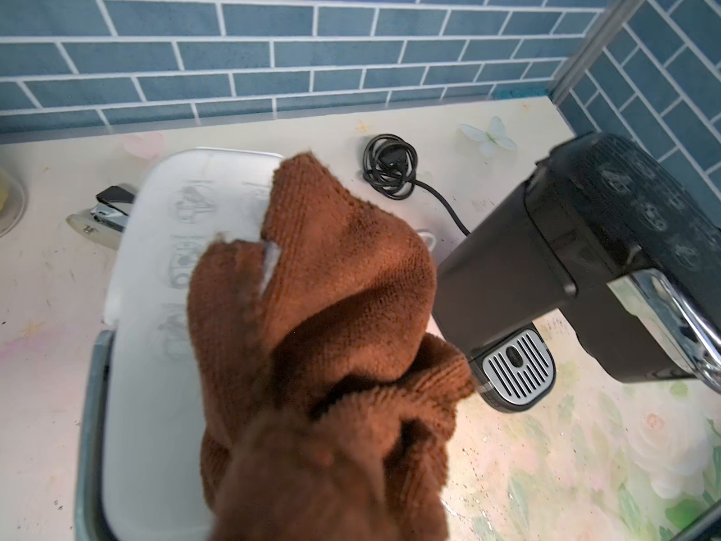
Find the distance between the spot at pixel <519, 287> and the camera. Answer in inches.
11 in
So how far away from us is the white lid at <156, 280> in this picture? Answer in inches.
5 in
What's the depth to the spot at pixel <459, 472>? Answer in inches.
14 in
